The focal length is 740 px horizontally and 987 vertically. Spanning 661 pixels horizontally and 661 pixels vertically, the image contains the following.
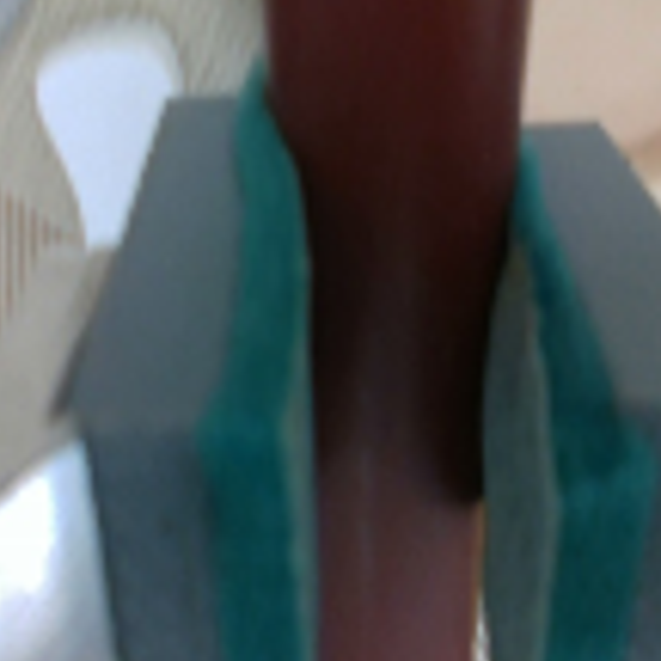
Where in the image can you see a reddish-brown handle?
[394, 296]

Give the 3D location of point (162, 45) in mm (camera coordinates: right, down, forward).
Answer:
(-35, -44, 155)

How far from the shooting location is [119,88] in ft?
0.51

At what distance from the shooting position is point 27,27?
15.5 cm

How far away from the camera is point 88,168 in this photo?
16.2 centimetres

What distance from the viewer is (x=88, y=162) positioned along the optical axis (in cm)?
16.1

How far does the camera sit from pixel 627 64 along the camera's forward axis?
0.529ft

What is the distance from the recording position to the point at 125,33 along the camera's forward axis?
0.15 metres

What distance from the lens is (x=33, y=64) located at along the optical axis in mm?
157

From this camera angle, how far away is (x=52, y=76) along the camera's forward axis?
0.16 m
